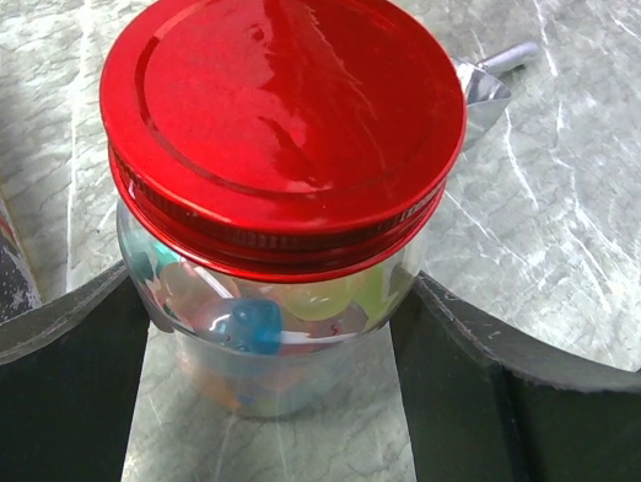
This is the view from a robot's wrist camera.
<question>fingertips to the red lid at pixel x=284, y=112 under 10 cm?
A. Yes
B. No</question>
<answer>A</answer>
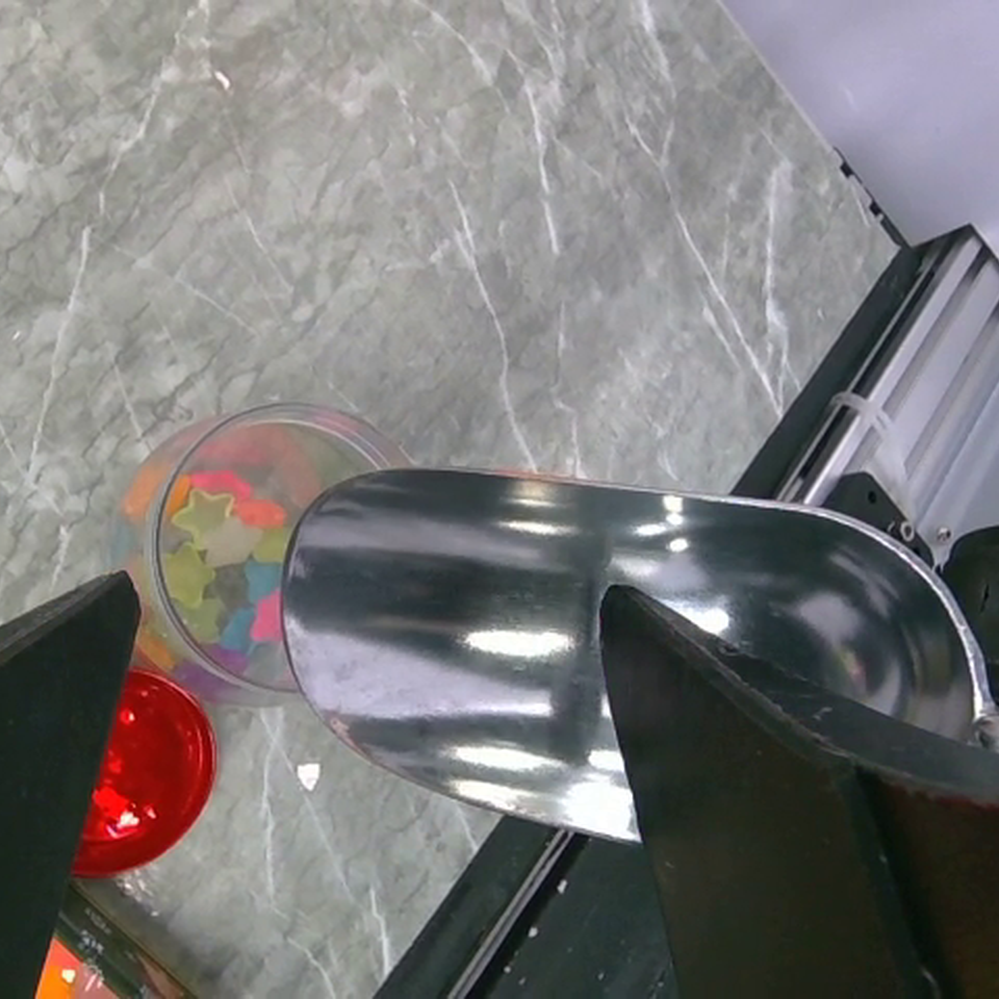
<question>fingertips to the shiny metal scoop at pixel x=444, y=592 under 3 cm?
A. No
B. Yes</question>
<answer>B</answer>
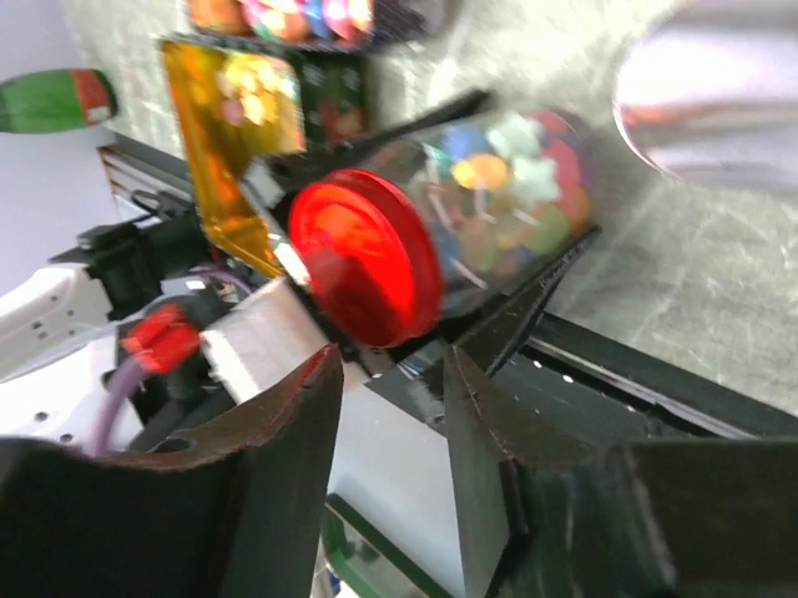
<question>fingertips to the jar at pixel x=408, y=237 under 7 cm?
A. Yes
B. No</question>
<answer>A</answer>
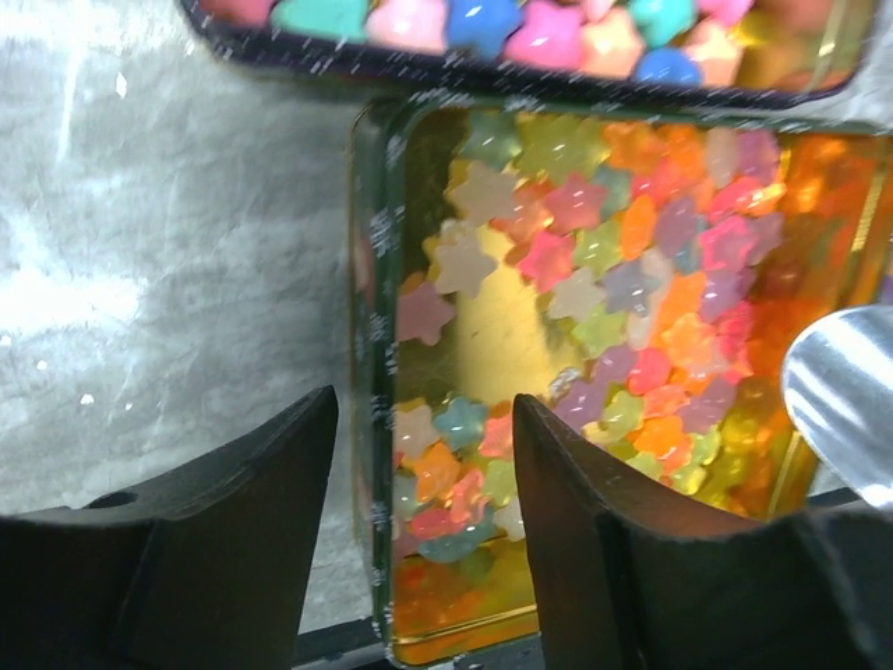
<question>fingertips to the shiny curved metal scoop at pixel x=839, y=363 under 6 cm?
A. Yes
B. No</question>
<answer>B</answer>
